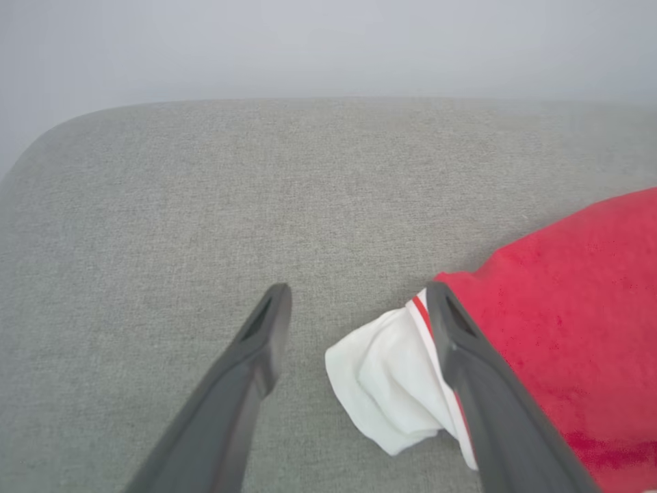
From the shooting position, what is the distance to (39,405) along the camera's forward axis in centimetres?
20.9

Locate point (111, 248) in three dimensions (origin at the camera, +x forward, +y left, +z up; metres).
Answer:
(0.266, 0.158, -0.002)

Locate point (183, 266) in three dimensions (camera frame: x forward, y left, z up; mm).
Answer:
(249, 100, -13)

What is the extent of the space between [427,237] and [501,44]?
0.393 m

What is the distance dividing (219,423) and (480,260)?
21.1 centimetres

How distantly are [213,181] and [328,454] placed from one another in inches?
8.81

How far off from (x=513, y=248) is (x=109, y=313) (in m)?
0.262

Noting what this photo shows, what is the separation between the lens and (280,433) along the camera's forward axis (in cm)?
18.8

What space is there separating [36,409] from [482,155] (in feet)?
1.204

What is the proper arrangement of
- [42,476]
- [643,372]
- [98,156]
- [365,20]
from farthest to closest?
[365,20], [98,156], [42,476], [643,372]

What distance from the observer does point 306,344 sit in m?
0.209

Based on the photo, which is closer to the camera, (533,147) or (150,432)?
(150,432)

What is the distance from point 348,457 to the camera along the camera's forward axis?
18.0cm

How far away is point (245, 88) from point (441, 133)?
12.38 inches

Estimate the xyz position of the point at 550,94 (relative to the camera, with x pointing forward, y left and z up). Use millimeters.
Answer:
(518, -371, 255)

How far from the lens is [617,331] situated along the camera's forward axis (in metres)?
0.155

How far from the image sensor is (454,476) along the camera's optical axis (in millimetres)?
171

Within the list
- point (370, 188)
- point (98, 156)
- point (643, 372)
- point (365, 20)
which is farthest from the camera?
point (365, 20)

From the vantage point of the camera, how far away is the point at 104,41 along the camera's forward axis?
1.454ft

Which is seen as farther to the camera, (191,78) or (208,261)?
(191,78)

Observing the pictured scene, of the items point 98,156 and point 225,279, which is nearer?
point 225,279

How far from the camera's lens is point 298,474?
0.178 m

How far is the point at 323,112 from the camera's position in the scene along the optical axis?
355mm
